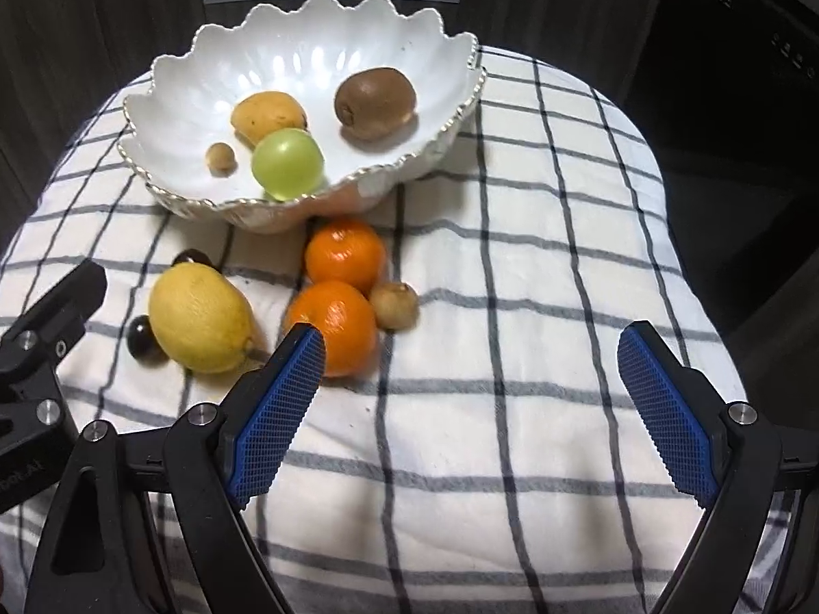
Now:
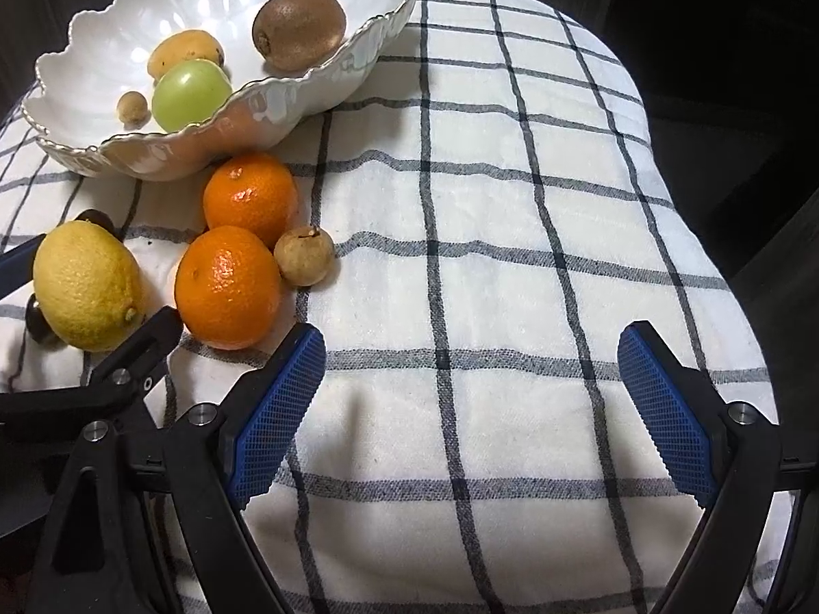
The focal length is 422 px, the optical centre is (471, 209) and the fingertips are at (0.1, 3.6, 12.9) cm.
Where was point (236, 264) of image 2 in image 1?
[347, 312]
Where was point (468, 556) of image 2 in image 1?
[513, 535]
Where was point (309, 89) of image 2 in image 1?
[402, 172]
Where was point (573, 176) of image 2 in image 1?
[602, 248]
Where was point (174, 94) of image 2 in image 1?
[275, 160]
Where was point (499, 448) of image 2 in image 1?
[539, 454]
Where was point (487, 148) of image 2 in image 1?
[535, 221]
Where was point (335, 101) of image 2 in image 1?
[414, 177]
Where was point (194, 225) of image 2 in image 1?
[290, 271]
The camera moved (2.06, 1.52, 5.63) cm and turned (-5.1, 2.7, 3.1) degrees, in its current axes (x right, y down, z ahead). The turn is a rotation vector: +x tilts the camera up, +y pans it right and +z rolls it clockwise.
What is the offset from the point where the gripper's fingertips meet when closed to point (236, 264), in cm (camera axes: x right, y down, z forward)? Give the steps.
Same point in image 1: (347, 312)
Lens distortion: too large to triangulate
Depth ≈ 13.5 cm
Right of the camera ≈ -8.5 cm
Down from the camera ≈ 2.0 cm
From the fingertips = (right, down, depth) − fingertips = (-8.5, 2.0, 13.5) − (0.1, 3.6, 12.9) = (-8.6, -1.6, 0.6) cm
Between the fingers? no
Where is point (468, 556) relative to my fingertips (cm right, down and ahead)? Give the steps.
Same point in image 1: (513, 535)
Lens distortion: large, but it mostly cancels out here
Without the rotation = (513, 535) rotated by (5.1, -2.7, -3.1) degrees = (507, 476)
Parallax in y = 476 − 556 = -80 px
Pixels from centre = 476 − 209 = 267 px
Depth = (focal length × move down − pixels from centre × move ahead) / parallax = (422 × 1.52 − 267 × 5.63) / (-80) = (641.44 − 1503.21) / (-80) = -861.77 / (-80) = 10.8 cm
Right of the camera ≈ -0.1 cm
Down from the camera ≈ 11.9 cm
From the fingertips = (right, down, depth) − fingertips = (-0.1, 11.9, 10.8) − (0.1, 3.6, 12.9) = (-0.2, 8.3, -2.1) cm
Between the fingers? no
